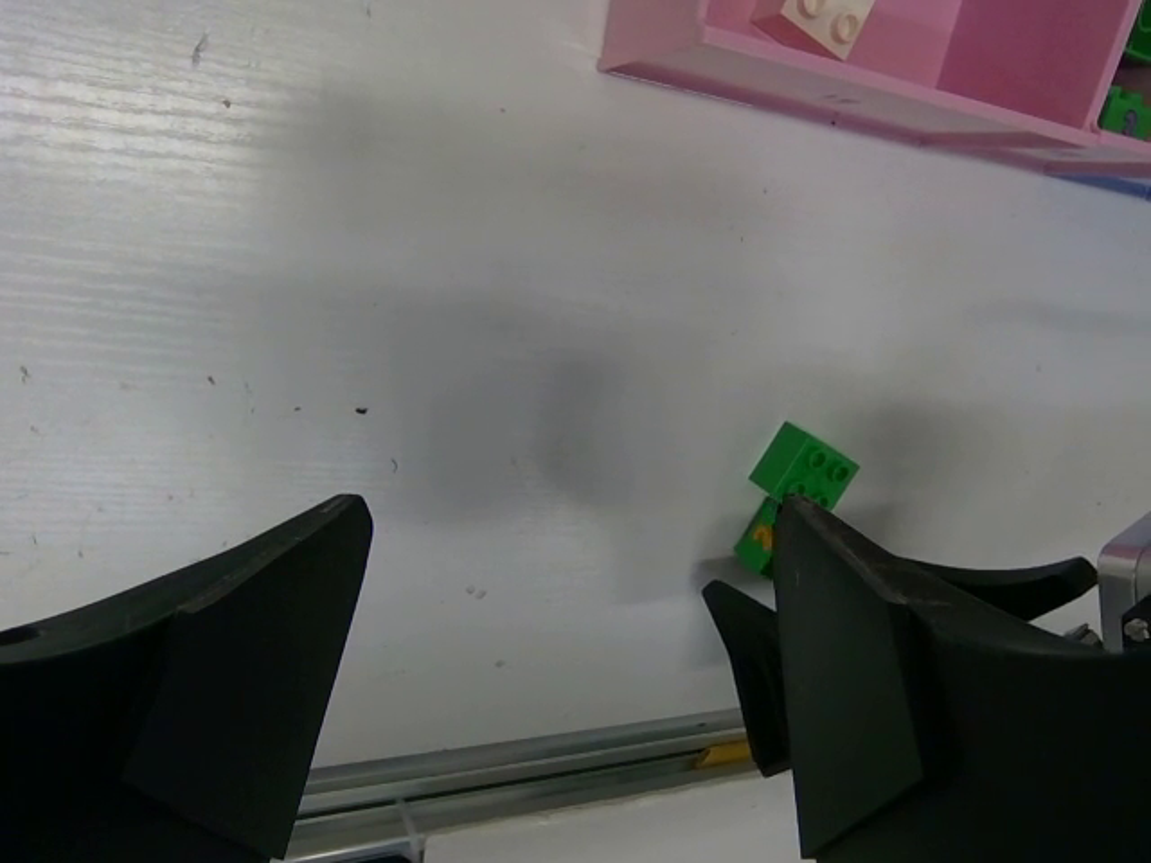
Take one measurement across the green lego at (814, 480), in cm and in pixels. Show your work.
True size ≈ 4.1 cm
Opposite edges: (768, 450), (841, 497)
Size in pixels = √((841 - 768)² + (497 - 450)²) = 87 px
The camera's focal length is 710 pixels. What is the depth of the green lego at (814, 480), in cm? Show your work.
Depth = focal length · true size / size in pixels = 710 · 4.1 / 87 = 33.5 cm
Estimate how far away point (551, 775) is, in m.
0.362
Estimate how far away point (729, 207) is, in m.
0.273
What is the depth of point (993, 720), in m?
0.060
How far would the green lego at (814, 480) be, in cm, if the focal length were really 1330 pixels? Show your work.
Depth = focal length · true size / size in pixels = 1330 · 4.1 / 87 = 62.7 cm
